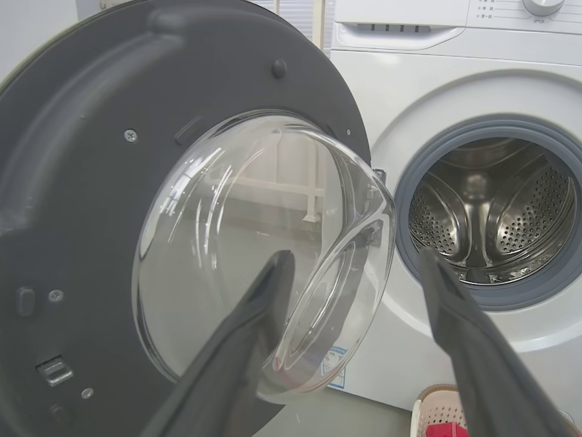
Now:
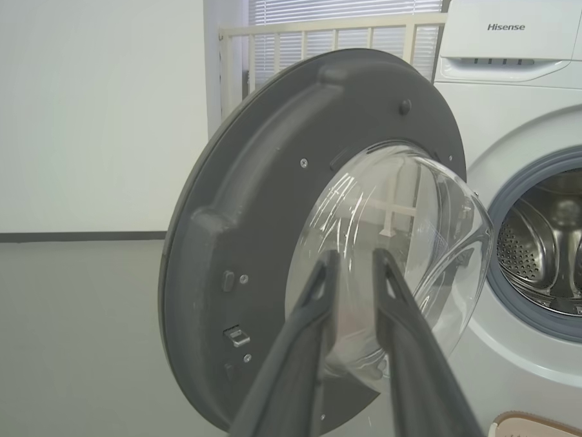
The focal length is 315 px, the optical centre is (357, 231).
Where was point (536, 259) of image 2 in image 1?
[451, 233]
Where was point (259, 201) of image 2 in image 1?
[62, 189]
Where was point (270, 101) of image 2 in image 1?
[70, 54]
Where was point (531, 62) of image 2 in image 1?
[428, 30]
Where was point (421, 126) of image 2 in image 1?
[307, 94]
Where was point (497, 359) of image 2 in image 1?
[418, 336]
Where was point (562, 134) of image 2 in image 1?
[462, 105]
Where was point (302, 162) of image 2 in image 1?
[128, 134]
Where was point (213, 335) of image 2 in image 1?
[17, 374]
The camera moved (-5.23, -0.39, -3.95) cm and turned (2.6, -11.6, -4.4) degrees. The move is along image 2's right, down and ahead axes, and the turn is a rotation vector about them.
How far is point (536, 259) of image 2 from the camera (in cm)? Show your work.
Match in image 1: (451, 233)
Lens distortion: small
Without the rotation = (451, 233) rotated by (-2.6, 11.6, 4.4) degrees = (525, 259)
Shift in x = 525 - 536 = -11 px
Pixels from centre = 525 - 357 = 168 px
Depth = (focal length * move right - pixels from centre * move ahead) / shift = (315 * (-5.23) - 168 * (-3.95)) / (-11) = (-1647.45 - (-663.6)) / (-11) = -983.85 / (-11) = 89.4 cm
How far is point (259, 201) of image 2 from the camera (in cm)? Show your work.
Match in image 1: (62, 189)
Lens distortion: too large to triangulate
Depth by eye ≈ 24.1 cm
